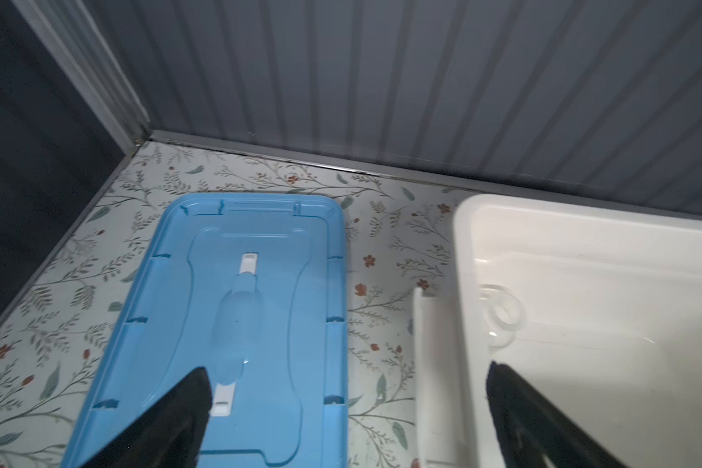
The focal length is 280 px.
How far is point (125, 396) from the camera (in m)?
0.276
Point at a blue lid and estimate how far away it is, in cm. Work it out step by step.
Position in the image: (235, 304)
Endpoints: (113, 332), (345, 332)
Apparent size = 345 - 113 = 232 px
Real size ≈ 24.9 cm
Distance from the camera = focal length × real size / apparent size = 280 × 24.9 / 232 = 30.1 cm
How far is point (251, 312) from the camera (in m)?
0.327
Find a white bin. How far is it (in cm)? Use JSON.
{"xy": [631, 344], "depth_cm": 33.3}
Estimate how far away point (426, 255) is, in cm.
38.7
